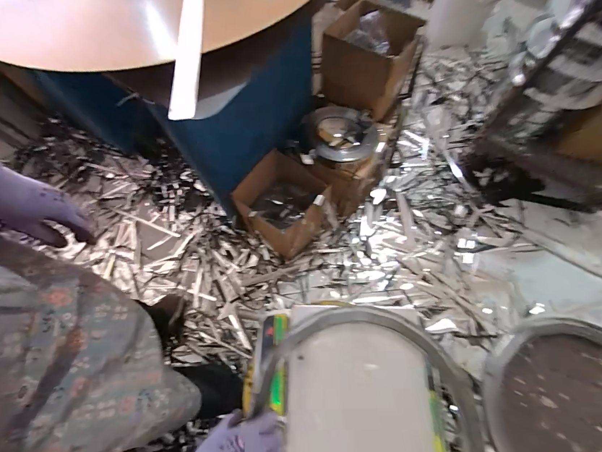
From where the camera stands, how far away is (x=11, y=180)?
356 mm

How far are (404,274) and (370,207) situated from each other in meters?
0.30

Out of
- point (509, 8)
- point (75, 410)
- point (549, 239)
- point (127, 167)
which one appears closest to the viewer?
point (75, 410)

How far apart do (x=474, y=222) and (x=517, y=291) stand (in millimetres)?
296

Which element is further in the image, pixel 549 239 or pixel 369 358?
pixel 549 239

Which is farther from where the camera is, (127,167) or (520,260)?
(127,167)

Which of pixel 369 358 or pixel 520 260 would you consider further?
pixel 520 260

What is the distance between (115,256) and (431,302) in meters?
1.23

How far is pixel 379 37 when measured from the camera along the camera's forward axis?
96.8cm

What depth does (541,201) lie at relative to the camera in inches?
47.57

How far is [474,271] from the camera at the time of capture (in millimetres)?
1067

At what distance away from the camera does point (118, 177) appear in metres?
1.28

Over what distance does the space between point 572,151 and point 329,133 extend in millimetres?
939

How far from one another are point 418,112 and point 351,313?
4.066 ft

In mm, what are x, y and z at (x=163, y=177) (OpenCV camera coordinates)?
(-621, -218, 1263)

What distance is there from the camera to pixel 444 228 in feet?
3.73

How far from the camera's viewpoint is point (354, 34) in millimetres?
953

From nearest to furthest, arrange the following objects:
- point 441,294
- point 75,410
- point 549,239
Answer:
point 75,410, point 441,294, point 549,239

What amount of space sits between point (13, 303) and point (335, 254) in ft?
2.95

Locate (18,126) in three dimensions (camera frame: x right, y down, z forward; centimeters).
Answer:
(-129.0, -45.3, 127.3)

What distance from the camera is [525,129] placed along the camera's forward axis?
3.500 feet

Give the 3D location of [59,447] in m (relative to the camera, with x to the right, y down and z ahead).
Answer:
(-0.334, 0.307, 0.386)

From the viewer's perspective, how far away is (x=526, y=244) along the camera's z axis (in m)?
1.09
